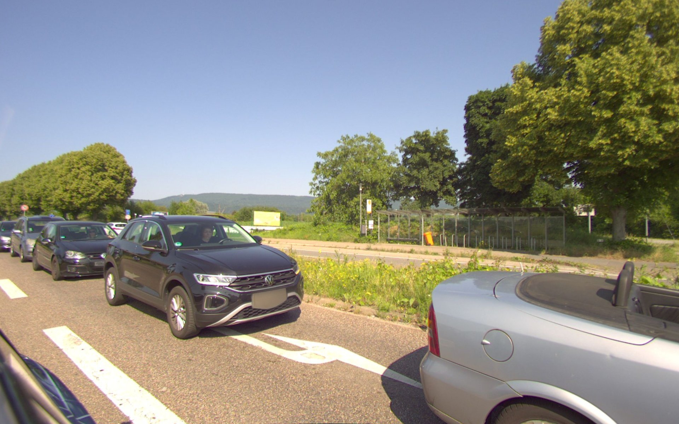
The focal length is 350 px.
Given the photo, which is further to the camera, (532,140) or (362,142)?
(362,142)

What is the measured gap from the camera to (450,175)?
3146 cm

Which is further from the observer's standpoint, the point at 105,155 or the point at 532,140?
the point at 105,155

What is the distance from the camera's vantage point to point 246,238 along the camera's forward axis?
19.1 feet

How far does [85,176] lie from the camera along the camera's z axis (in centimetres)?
6597

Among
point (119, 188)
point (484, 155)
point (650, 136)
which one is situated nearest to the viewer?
point (650, 136)

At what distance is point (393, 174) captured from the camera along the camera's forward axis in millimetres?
36308

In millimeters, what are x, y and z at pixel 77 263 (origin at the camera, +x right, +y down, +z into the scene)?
(-6036, 1214, 8300)

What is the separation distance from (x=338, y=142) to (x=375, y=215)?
8.68 metres

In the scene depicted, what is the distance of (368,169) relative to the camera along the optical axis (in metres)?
33.6

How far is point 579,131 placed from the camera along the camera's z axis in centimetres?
1632

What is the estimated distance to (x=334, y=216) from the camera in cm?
3423

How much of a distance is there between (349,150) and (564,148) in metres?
21.9

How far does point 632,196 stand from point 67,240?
2502 cm

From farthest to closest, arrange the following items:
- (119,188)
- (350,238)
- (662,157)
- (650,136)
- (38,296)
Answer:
1. (119,188)
2. (350,238)
3. (662,157)
4. (650,136)
5. (38,296)

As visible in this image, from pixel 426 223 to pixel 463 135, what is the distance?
321 inches

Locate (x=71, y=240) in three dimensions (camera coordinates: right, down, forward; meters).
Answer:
(-7.73, 0.85, 10.37)

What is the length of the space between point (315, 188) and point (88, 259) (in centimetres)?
3113

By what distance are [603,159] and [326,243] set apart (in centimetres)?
1855

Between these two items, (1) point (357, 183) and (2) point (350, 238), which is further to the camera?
(1) point (357, 183)

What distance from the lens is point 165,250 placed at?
480cm

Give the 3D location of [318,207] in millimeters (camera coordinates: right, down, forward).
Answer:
(-1773, -309, 38423)

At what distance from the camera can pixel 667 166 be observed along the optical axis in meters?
17.1
